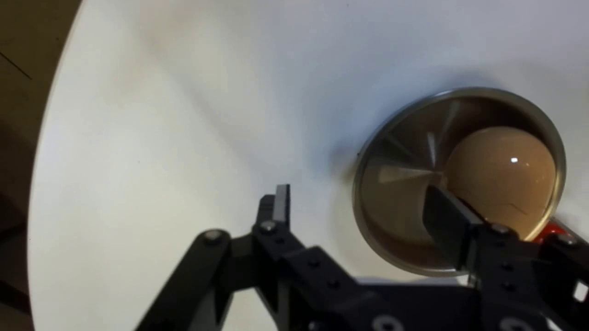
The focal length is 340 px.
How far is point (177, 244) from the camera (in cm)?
20.8
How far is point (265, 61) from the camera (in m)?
0.169
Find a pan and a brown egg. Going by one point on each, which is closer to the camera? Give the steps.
Pan: at (395, 202), depth ≈ 18.1 cm
Brown egg: at (499, 177), depth ≈ 15.8 cm
Comparison: 15.8 < 18.1
Closer to the camera: brown egg
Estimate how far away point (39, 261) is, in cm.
21.4
